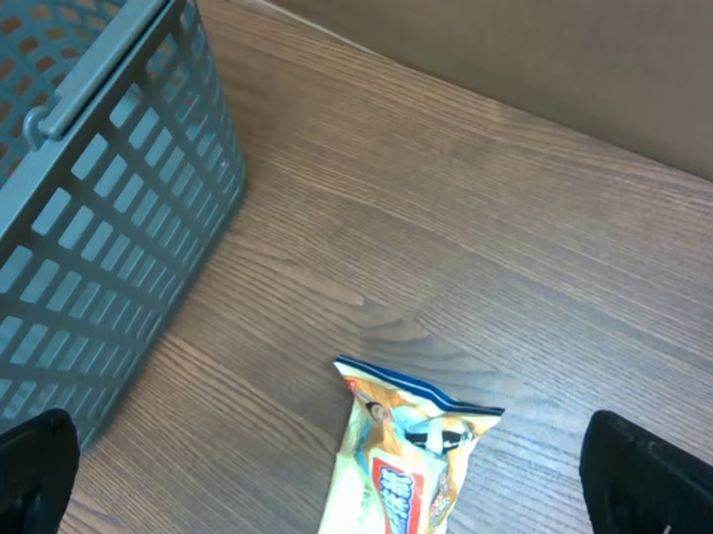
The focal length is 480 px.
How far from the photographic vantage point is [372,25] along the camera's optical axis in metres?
0.54

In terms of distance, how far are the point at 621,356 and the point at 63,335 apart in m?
0.43

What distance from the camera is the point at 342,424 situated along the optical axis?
0.42m

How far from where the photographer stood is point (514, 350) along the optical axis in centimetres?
43.5

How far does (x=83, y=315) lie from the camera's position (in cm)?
30.6

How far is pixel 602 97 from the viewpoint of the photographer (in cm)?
45.9

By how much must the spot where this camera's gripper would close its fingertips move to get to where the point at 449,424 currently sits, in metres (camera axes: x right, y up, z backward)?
(0.075, -0.081, -0.259)

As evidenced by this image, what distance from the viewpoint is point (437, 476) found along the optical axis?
34.1 cm

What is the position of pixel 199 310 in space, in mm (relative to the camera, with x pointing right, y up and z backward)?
(-155, -43, -467)

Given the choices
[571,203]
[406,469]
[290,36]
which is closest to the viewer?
[406,469]

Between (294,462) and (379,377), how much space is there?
105mm

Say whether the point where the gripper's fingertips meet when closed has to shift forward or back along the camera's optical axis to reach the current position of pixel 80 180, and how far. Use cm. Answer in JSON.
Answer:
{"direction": "forward", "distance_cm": 15.7}

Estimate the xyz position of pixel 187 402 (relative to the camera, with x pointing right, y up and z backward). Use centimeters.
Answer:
(-15.7, -12.7, -43.8)

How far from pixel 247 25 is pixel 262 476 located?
51.2cm

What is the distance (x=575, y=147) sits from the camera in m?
0.49

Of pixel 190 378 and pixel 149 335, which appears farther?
pixel 190 378

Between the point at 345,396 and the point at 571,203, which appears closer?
the point at 345,396

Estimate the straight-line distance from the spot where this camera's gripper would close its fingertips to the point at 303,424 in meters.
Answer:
0.35

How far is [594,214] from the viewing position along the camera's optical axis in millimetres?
471

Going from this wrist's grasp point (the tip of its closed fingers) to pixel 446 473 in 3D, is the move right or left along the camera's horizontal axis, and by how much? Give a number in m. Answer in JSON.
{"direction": "right", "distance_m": 0.072}

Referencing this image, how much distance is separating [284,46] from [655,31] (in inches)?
14.67

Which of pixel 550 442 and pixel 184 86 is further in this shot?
pixel 550 442

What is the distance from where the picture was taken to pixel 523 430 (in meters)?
0.41

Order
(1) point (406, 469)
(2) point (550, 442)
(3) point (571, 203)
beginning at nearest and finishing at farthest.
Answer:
1. (1) point (406, 469)
2. (2) point (550, 442)
3. (3) point (571, 203)

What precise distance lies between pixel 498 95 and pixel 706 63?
7.14 inches

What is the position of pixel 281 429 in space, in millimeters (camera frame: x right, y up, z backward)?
(-67, -145, -425)

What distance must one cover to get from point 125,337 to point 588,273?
40.5 centimetres
